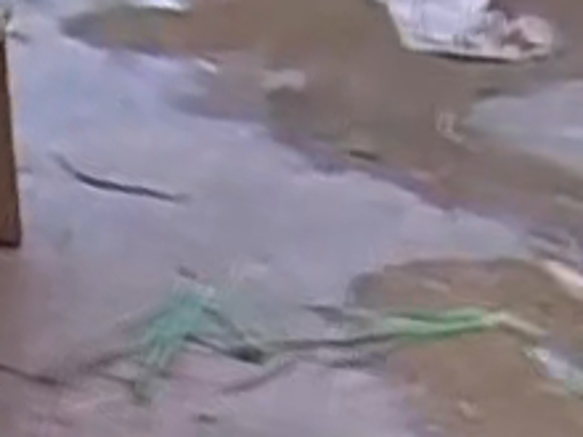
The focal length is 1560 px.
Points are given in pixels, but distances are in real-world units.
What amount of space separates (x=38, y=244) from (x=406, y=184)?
1.694 ft

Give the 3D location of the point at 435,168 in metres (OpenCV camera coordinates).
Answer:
(0.185, -0.065, 2.065)

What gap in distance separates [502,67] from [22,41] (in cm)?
80.1

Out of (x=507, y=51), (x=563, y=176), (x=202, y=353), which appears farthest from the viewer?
(x=507, y=51)

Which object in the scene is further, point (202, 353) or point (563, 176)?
point (563, 176)

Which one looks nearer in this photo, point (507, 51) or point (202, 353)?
point (202, 353)

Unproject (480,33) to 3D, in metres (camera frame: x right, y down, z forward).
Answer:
(0.314, -0.309, 2.681)

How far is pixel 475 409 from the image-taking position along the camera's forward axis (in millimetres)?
1524

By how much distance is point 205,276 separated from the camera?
173.4 centimetres

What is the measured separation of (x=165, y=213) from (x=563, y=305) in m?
0.463

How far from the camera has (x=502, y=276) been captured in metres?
1.841

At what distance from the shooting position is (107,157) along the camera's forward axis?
205.8cm

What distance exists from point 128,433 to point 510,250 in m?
0.699

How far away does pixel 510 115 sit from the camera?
2.404 meters

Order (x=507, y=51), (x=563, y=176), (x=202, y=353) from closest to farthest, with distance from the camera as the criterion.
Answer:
1. (x=202, y=353)
2. (x=563, y=176)
3. (x=507, y=51)

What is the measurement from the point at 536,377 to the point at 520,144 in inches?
28.22

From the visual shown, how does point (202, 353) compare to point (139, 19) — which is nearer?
point (202, 353)

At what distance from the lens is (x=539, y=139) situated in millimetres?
2284

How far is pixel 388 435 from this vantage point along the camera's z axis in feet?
4.705

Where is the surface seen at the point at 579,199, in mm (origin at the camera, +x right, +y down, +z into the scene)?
(373, -23, 2097)

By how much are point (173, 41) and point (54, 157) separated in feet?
2.965

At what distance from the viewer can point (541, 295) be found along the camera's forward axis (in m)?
1.751

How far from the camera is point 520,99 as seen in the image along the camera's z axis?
2.478 meters
